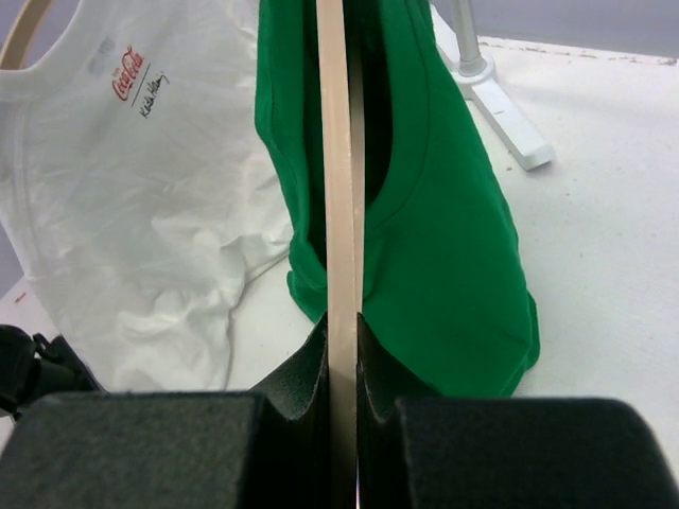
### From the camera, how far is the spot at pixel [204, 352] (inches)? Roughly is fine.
18 in.

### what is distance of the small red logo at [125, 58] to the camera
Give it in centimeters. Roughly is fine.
45 cm.

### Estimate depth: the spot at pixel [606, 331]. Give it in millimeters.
360 mm.

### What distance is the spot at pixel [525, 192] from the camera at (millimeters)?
455 mm.

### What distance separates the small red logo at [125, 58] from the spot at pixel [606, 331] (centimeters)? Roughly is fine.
55 cm.

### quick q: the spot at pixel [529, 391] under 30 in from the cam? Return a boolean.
True

